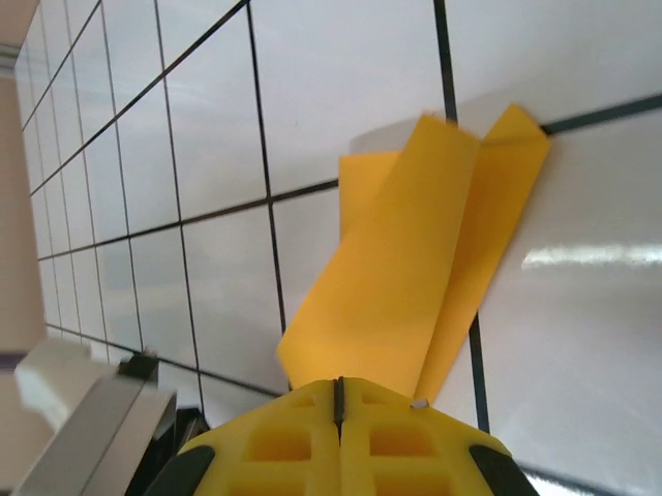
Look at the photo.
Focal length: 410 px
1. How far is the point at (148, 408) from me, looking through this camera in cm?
11.8 cm
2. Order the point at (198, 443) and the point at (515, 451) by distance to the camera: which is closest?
the point at (198, 443)
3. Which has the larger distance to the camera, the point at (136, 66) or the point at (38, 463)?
the point at (136, 66)
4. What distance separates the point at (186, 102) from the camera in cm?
25.2 cm
